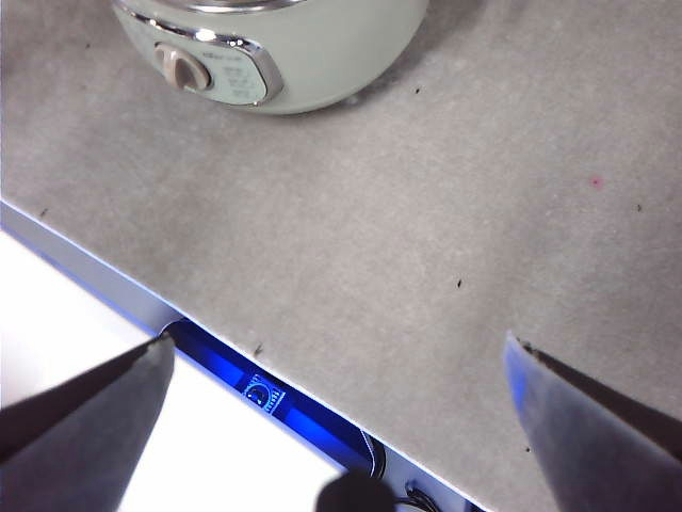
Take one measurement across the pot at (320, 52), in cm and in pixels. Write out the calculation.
Physical size ≈ 18.5 cm
Edges: (144, 57), (396, 57)
Apparent size = 396 − 144 = 252 px
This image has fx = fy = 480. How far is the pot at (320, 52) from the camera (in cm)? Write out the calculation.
Depth = focal length × physical size ÷ apparent size = 480 × 18.5 ÷ 252 = 35.2 cm
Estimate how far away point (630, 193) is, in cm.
37.0
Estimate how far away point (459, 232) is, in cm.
37.4
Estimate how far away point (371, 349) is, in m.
0.361
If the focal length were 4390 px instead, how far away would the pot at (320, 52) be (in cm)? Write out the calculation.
Depth = focal length × physical size ÷ apparent size = 4390 × 18.5 ÷ 252 = 322.3 cm
